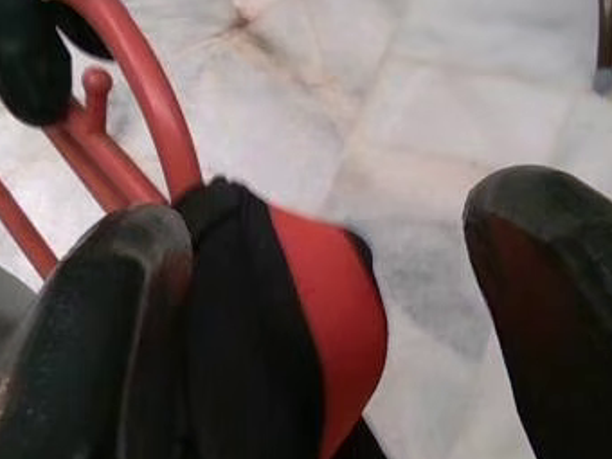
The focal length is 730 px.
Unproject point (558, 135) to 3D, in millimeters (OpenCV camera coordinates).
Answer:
(327, -121, 967)

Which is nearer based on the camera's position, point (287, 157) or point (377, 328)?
point (377, 328)

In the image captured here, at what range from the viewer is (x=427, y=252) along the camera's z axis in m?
0.91

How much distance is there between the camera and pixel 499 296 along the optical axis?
8.8cm

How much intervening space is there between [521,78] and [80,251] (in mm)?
1005

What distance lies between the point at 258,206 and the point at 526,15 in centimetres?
99.4

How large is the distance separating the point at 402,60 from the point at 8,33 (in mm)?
894

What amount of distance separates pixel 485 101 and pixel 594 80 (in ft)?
0.49

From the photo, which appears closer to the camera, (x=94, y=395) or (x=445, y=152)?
(x=94, y=395)

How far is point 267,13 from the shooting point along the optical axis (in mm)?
1084

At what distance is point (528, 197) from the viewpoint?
86 millimetres

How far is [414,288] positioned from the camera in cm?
89.3

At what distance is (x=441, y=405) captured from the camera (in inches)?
32.70

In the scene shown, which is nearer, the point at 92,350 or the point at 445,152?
the point at 92,350

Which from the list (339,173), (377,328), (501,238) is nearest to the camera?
(501,238)

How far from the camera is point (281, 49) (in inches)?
41.50

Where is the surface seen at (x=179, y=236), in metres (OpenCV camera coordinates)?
(-0.015, 0.001, 0.089)

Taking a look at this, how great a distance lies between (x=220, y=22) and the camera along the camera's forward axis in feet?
3.55

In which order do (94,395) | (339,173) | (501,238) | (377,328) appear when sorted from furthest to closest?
(339,173) > (377,328) > (501,238) > (94,395)

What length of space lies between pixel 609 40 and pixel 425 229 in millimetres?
337

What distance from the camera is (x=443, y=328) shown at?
869mm

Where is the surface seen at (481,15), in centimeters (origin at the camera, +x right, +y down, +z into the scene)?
(24.6, -30.1, 105.5)
